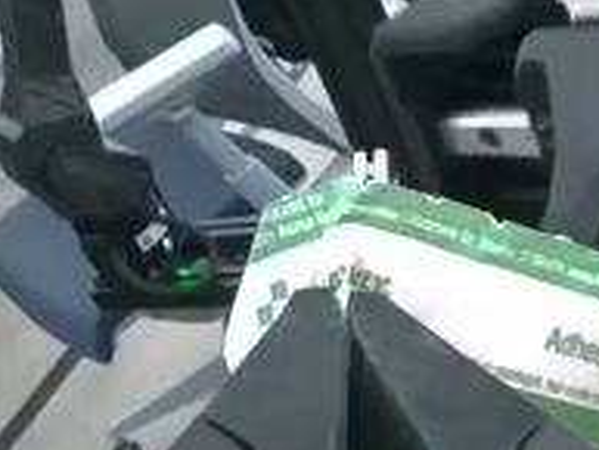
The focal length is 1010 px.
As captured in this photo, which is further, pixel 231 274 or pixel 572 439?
pixel 231 274

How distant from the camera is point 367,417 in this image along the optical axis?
90 millimetres

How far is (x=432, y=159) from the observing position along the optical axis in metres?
0.241

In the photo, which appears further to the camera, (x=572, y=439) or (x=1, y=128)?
(x=1, y=128)

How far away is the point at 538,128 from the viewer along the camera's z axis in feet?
0.627

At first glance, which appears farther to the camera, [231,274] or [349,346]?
[231,274]

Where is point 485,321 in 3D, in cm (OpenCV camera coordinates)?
(2.1, 1.1, 11.9)

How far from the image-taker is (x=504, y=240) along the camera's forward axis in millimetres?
118

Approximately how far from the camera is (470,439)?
7.4cm

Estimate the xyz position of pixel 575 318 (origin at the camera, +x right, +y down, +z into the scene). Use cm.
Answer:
(3.3, 1.1, 12.4)

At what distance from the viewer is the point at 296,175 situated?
1.500 meters

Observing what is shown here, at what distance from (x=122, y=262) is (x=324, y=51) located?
25.4 centimetres

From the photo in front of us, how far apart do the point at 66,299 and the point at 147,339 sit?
2.767ft

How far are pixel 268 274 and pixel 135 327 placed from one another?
222.2 centimetres

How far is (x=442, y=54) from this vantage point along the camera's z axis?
219 mm

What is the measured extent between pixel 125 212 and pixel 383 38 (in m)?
0.475

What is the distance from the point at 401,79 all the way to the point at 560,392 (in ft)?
0.393

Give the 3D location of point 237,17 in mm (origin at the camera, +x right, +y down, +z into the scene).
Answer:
(-85, -283, 1352)

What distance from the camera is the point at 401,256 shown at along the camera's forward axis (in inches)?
4.48

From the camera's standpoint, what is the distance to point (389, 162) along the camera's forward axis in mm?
531

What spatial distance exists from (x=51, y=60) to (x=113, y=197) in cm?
10.1
